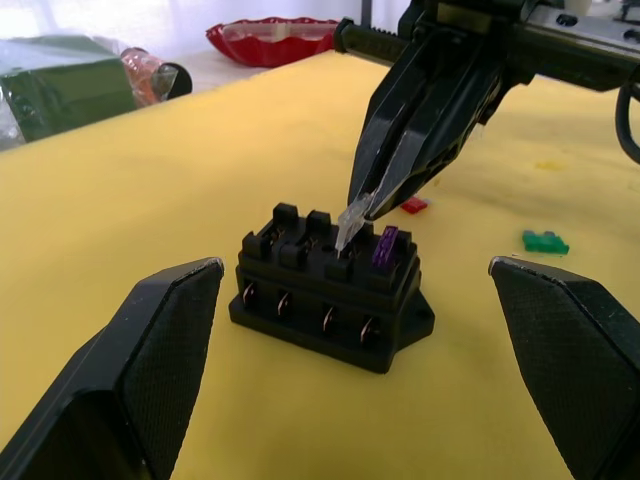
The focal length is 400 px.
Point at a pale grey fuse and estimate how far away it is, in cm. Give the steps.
Location: (350, 218)
Edges: (337, 238), (376, 189)
Apparent size = sqrt((376 - 337)^2 + (238 - 189)^2) = 63 px
Actual size ≈ 2.2 cm
Depth = focal length * actual size / apparent size = 400 * 2.2 / 63 = 14.0 cm
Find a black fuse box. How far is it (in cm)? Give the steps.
Location: (330, 299)
Edges: (237, 266), (431, 311)
Apparent size = sqrt((431 - 237)^2 + (311 - 266)^2) = 199 px
Actual size ≈ 7.5 cm
Depth = focal length * actual size / apparent size = 400 * 7.5 / 199 = 15.1 cm
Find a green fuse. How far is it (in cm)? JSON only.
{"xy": [546, 241], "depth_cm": 18.6}
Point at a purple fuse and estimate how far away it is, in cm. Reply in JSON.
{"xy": [384, 247], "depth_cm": 13.6}
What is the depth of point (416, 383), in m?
0.128
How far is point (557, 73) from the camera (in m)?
0.138
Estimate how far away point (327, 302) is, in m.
0.139
